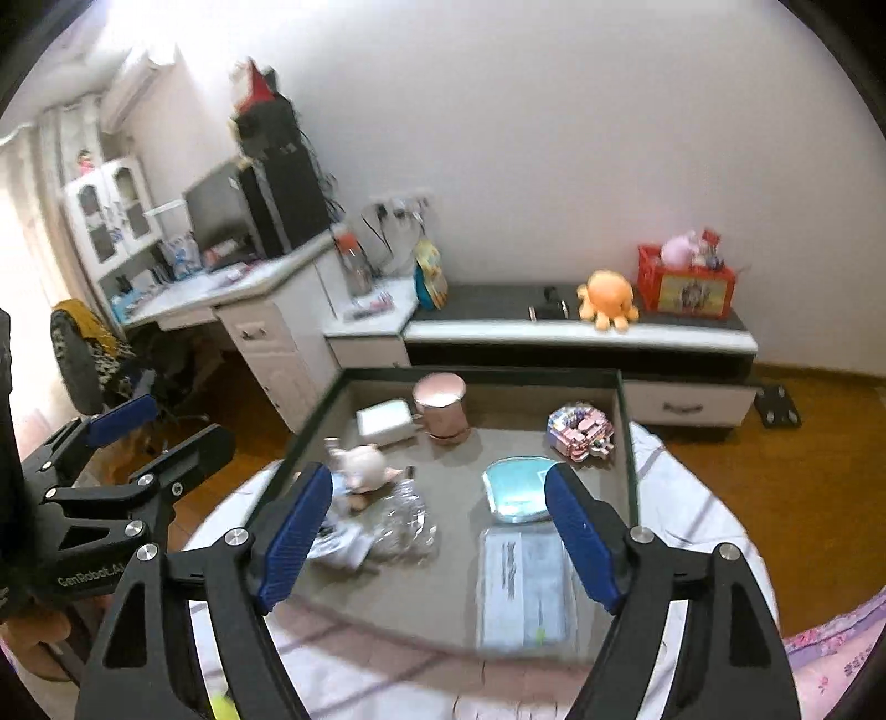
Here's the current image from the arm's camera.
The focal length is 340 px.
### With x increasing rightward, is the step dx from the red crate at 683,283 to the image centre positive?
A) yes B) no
B) no

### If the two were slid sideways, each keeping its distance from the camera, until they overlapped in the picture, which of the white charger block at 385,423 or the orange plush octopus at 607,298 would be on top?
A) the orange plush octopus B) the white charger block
B) the white charger block

